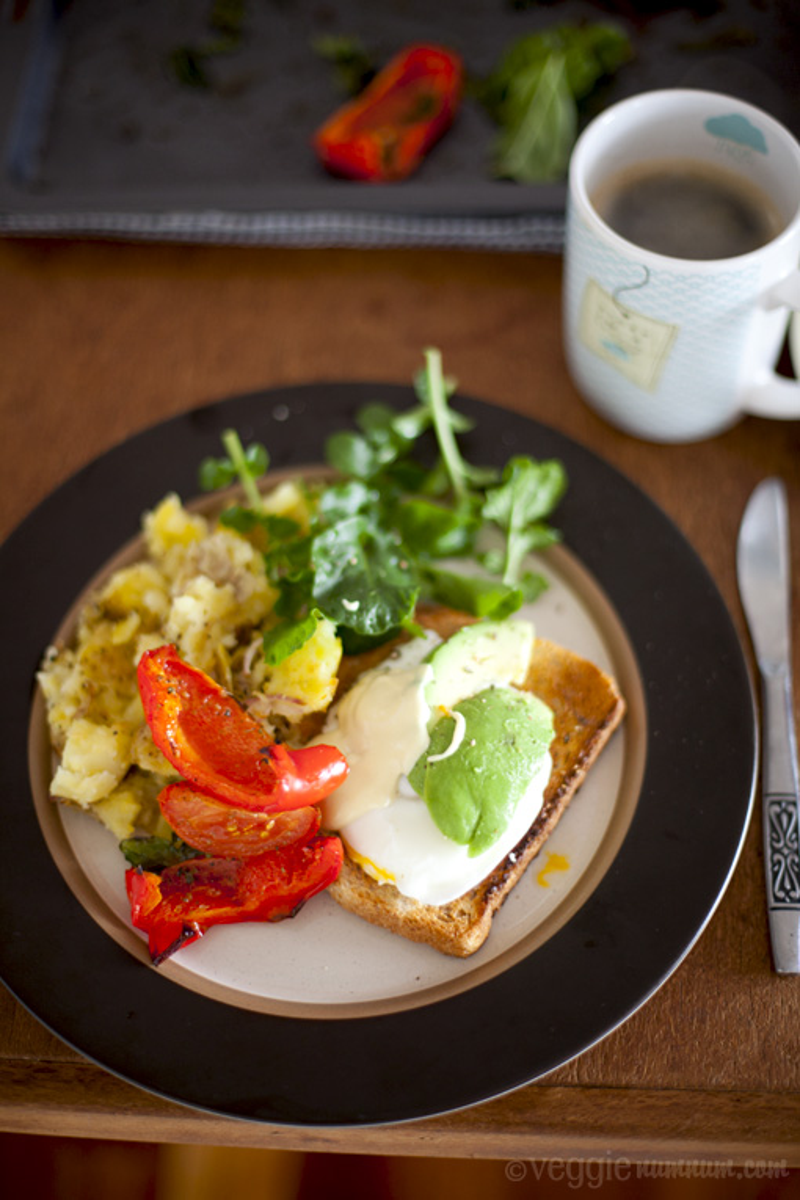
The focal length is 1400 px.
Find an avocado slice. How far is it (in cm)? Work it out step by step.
Position in the image: (482, 764)
Edges: (444, 833), (523, 692)
Span in pixels = √((523 - 444)² + (833 - 692)²) = 162 px
True span ≈ 5.4 cm
Depth = focal length · true span / span in pixels = 1400 · 5.4 / 162 = 46.7 cm
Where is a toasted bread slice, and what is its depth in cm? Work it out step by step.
Position in the image: (570, 766)
Edges: (410, 938), (579, 656)
Span in pixels = √((579 - 410)² + (938 - 656)²) = 329 px
True span ≈ 11.7 cm
Depth = focal length · true span / span in pixels = 1400 · 11.7 / 329 = 49.8 cm
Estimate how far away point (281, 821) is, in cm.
46.7
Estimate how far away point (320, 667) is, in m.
0.483
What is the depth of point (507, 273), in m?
0.672
